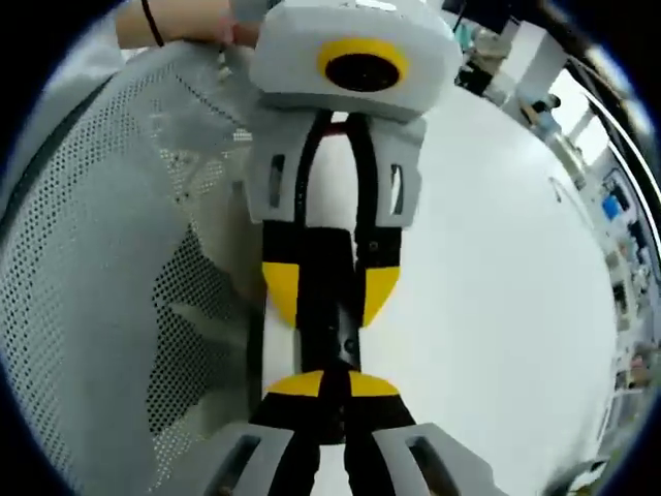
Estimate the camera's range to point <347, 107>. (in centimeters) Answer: 8.0 cm
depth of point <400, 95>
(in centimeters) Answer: 6.1 cm
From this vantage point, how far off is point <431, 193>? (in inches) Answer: 8.2 in
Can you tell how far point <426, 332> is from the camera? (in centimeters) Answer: 15.4 cm
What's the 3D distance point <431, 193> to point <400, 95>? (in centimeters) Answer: 16.9 cm
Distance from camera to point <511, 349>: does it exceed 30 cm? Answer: no
